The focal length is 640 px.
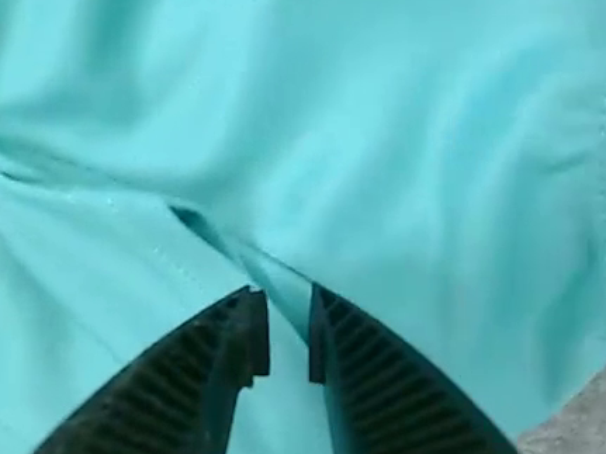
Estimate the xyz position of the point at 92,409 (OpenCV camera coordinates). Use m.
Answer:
(-0.031, 0.026, 0.093)

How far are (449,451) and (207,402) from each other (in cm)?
3.6

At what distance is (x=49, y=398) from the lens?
0.482ft

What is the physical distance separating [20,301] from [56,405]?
0.025 metres

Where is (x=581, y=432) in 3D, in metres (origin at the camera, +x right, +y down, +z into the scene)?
(0.075, 0.056, 0.174)

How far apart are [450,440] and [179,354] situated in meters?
0.044

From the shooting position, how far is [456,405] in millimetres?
94

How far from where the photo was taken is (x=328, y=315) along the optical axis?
0.116m

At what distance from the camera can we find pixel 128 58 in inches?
5.23

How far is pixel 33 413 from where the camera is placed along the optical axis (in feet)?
0.483

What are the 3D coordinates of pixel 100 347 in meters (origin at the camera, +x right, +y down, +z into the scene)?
(-0.046, 0.028, 0.146)

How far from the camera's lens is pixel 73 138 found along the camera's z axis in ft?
0.443

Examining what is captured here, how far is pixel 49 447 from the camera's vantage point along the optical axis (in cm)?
8.7

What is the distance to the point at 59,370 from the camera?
146mm

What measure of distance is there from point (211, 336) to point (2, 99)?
7.0 cm

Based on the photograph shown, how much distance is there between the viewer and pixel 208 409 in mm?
96
